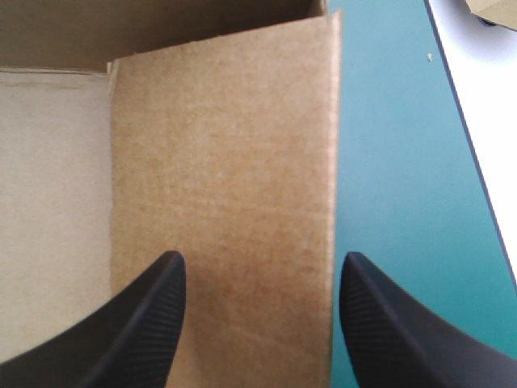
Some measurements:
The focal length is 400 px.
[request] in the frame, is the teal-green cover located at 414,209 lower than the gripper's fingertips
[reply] No.
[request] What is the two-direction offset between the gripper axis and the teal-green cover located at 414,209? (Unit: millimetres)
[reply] It's 83 millimetres to the right and 20 millimetres down.
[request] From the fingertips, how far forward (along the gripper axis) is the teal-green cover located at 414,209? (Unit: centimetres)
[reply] 9.3 centimetres from the fingertips.
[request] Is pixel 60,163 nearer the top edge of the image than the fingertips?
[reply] Yes.
